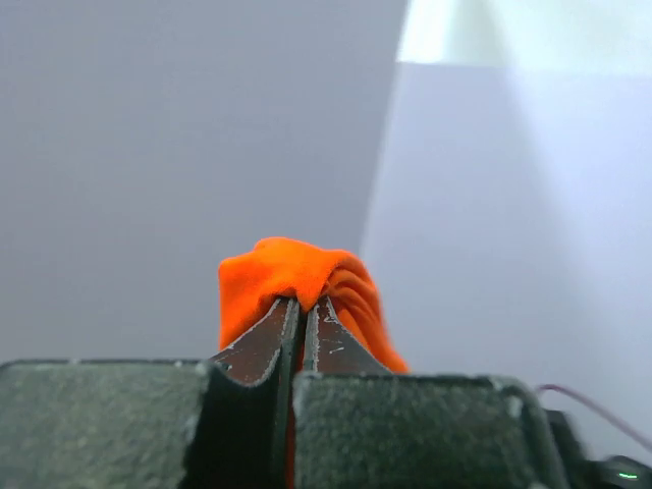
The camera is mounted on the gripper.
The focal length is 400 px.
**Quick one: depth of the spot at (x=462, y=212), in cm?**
about 86.7 cm

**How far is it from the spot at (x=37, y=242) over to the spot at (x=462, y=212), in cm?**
about 77.3 cm

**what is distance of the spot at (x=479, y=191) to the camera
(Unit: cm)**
about 83.6 cm

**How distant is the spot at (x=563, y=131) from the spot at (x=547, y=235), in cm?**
about 19.2 cm

